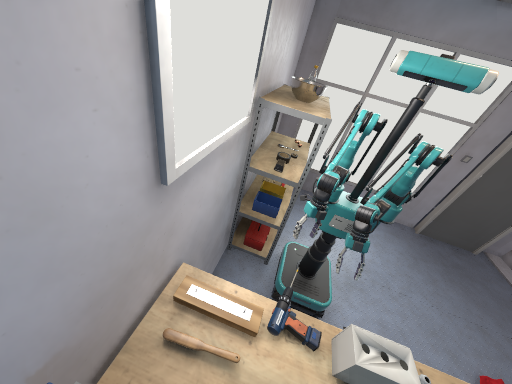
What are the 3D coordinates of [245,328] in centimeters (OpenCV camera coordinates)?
(-3.8, 48.9, 69.9)

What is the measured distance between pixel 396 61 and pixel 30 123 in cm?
120.6

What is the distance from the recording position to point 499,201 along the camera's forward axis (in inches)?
96.95

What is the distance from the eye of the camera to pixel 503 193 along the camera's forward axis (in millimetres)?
2404

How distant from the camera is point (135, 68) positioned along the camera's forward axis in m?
0.35

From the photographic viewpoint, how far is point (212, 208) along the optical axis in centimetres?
110.4

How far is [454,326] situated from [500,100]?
93.69 inches

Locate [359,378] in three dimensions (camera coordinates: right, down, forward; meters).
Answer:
(0.334, 0.601, 0.628)

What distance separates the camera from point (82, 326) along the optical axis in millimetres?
450

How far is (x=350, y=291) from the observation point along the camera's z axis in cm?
197.2

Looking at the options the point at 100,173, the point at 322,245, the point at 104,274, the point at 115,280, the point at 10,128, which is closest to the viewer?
the point at 10,128

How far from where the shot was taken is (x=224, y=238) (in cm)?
178.7

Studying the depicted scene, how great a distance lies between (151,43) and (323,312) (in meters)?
1.97

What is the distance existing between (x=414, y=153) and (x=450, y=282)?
8.488 ft

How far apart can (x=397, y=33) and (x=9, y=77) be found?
292.2 cm

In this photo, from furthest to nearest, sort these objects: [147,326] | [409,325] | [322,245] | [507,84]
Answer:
[507,84], [409,325], [322,245], [147,326]

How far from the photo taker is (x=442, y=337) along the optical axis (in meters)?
1.80

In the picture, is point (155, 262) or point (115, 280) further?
point (155, 262)

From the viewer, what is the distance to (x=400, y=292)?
2093 millimetres

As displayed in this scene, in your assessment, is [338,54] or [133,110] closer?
[133,110]

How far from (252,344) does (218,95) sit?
0.89 meters

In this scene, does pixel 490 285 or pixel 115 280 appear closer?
pixel 115 280

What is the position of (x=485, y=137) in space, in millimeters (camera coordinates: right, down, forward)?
(2648, -629, 2249)
